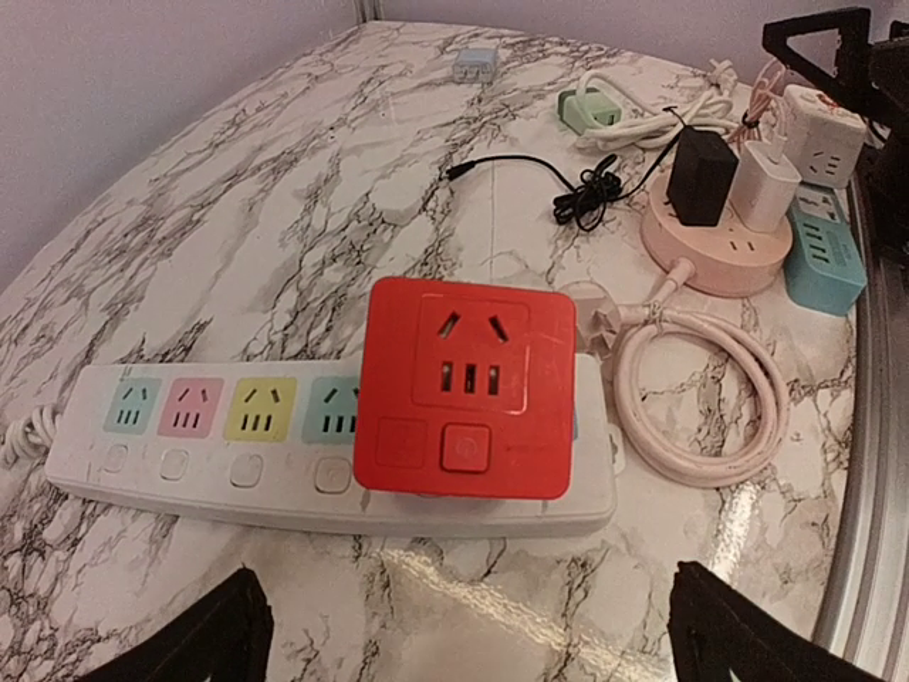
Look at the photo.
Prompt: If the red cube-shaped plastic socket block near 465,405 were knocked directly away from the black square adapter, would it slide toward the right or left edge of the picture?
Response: Left.

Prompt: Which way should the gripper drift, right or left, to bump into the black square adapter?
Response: Right.

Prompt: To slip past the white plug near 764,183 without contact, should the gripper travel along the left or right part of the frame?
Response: Left.

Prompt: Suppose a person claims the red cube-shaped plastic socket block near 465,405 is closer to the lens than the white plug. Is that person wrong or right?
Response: Right.

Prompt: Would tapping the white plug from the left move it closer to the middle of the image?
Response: No.

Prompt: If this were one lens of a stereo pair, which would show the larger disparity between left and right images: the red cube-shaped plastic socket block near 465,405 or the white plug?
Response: The red cube-shaped plastic socket block.

